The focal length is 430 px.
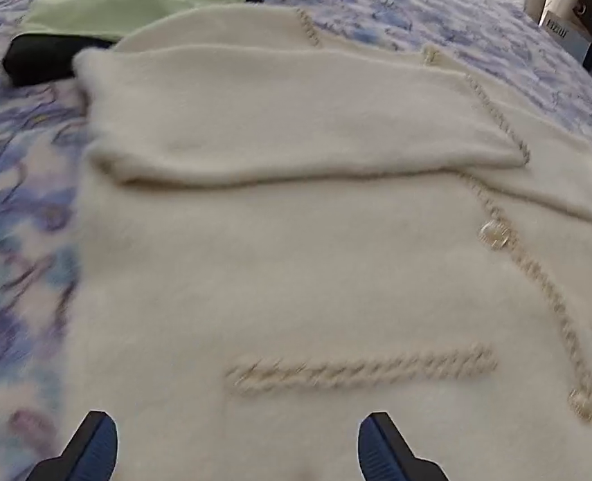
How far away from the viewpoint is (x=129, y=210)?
0.23m

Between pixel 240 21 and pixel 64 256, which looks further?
pixel 240 21

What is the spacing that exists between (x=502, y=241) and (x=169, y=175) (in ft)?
0.77

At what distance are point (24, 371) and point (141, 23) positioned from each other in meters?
0.36

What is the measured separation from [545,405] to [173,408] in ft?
0.65

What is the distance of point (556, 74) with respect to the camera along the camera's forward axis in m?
0.66

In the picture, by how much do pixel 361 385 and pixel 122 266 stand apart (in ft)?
0.44

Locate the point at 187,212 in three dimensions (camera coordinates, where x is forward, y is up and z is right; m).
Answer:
(0.243, 0.017, -0.063)

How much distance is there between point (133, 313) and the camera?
189 mm

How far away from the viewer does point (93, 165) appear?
242 mm

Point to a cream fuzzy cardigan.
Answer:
[305, 271]

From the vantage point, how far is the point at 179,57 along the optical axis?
348mm

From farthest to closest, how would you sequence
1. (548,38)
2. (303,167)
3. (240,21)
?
(548,38) → (240,21) → (303,167)

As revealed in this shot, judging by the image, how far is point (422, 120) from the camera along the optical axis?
14.09 inches

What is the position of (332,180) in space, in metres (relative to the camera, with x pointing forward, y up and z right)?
(0.295, 0.042, 0.025)

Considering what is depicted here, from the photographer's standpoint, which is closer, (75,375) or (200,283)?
(75,375)

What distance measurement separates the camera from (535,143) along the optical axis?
1.424ft

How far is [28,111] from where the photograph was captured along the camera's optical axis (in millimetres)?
315
